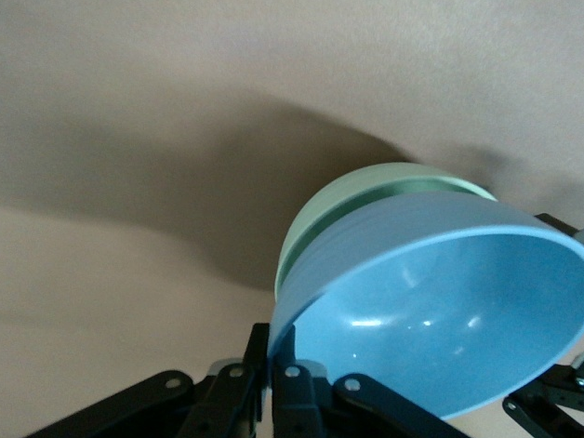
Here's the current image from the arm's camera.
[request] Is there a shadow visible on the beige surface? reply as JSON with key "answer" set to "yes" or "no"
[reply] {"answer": "yes"}
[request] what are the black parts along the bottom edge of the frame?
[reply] gripper fingers
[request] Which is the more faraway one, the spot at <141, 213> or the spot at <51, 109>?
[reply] In this photo, of the spot at <141, 213> and the spot at <51, 109>, the more distant one is the spot at <141, 213>.
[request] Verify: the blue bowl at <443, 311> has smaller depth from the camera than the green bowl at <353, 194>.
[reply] No
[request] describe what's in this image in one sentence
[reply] A blue bowl sits tilted in front of a pale green one against a plain beige surface, with black gripper parts along the bottom and right edges and a soft shadow to the left.
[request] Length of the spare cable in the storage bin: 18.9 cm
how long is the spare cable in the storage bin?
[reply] 18.9 cm
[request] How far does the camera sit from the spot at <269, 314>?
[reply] The z-distance from the camera to the spot at <269, 314> is 286 mm.
